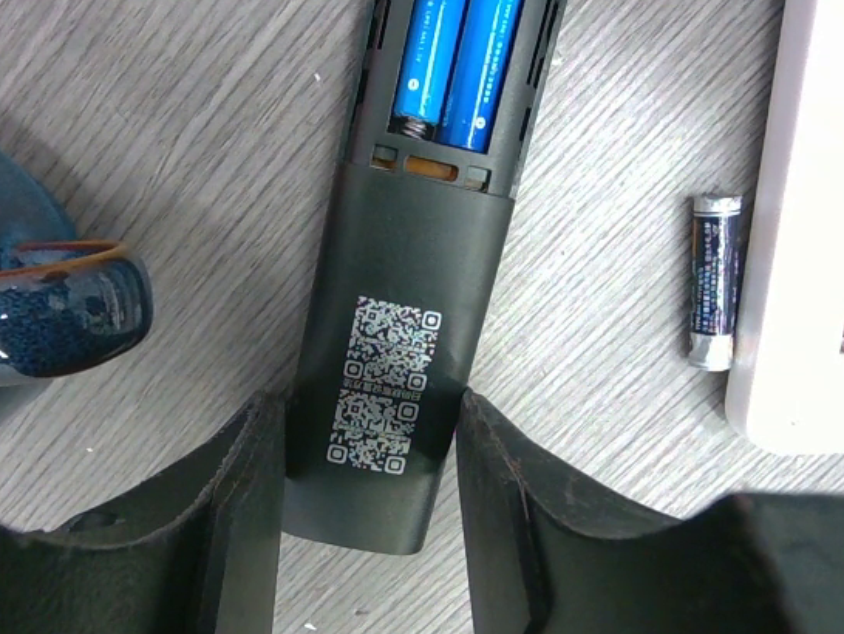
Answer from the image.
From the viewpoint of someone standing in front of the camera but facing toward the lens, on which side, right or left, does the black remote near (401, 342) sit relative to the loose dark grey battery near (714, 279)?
right
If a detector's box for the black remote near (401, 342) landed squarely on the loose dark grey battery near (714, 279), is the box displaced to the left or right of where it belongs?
right
